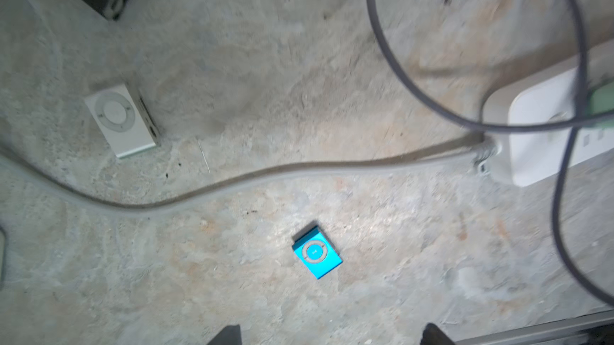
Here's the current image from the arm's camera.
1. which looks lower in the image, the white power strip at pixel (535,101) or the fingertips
the fingertips
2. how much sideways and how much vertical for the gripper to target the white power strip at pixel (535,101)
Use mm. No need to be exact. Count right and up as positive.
(148, 69)
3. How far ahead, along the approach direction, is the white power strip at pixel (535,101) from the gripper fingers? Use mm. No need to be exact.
120
